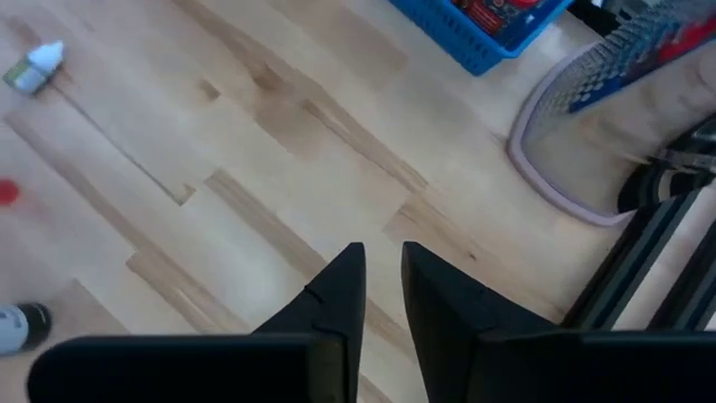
Q1. Are my finger tips less than 50 cm off from the small bottle seen at <34, 71>?
A1. Yes.

